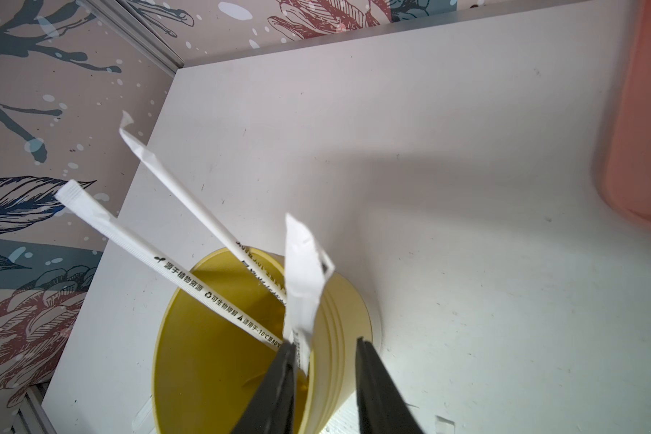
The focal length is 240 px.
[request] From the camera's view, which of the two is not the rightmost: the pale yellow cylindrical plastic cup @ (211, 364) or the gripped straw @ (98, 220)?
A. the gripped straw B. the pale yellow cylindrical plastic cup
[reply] A
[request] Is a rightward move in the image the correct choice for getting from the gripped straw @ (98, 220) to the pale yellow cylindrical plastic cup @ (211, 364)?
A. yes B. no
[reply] A
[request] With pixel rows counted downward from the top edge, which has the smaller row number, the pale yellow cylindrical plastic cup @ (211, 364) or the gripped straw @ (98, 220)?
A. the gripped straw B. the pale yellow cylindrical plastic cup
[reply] A
